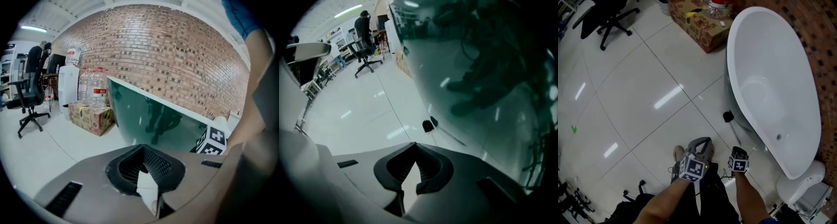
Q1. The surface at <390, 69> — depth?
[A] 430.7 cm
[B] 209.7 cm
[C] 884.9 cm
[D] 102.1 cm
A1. D

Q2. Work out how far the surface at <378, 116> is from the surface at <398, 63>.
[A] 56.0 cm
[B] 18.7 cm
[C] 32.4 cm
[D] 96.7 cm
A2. D

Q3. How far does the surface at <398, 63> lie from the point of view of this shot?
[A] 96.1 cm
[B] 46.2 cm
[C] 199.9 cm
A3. A

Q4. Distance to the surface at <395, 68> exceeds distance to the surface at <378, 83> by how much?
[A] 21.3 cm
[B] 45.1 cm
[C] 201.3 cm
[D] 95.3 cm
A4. A

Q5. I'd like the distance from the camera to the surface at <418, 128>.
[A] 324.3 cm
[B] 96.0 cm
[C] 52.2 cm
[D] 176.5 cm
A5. C

